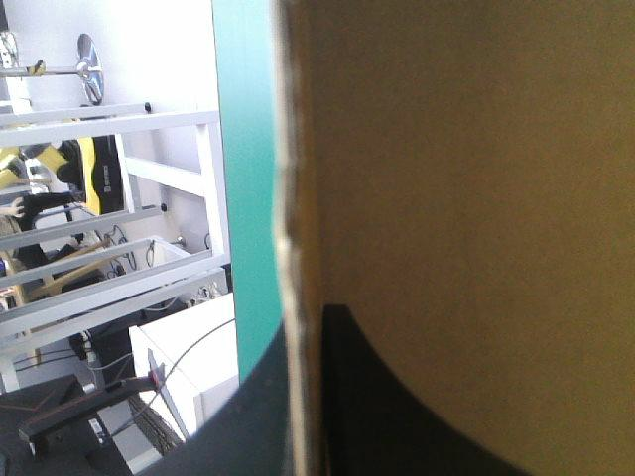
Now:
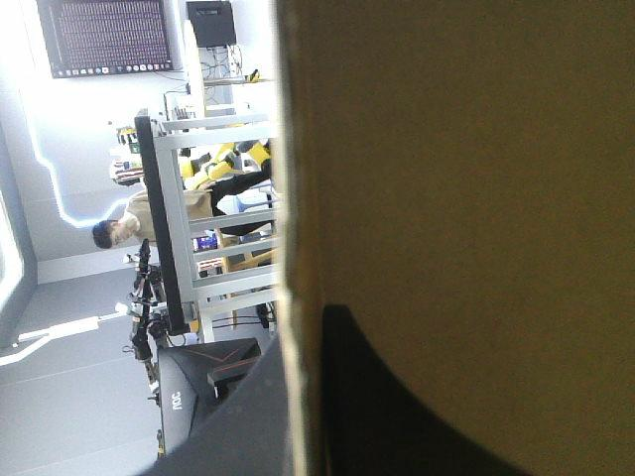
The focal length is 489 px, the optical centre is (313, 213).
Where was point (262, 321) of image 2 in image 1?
[78, 353]
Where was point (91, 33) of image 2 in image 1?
out of view
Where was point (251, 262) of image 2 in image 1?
[53, 286]
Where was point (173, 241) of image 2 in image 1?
out of view
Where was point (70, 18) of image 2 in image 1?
out of view
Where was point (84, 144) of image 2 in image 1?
out of view
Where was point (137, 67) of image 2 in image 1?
out of view
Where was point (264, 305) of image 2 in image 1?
[79, 335]
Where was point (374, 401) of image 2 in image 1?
on the gripper
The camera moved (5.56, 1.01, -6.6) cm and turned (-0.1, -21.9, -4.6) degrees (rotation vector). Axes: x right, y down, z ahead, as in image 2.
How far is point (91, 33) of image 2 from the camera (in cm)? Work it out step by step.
Same point in image 1: out of view, so can't triangulate
Depth by eye ~ 420.8 cm
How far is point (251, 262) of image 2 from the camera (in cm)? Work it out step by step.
Same point in image 1: (53, 286)
Lens distortion: small
With the camera's turn undone = (53, 286) rotated by (0.1, 21.9, 4.6) degrees = (256, 265)
Disparity in x = 256 - 251 = 5 px, too small to triangulate
Depth by eye ~ 316.8 cm
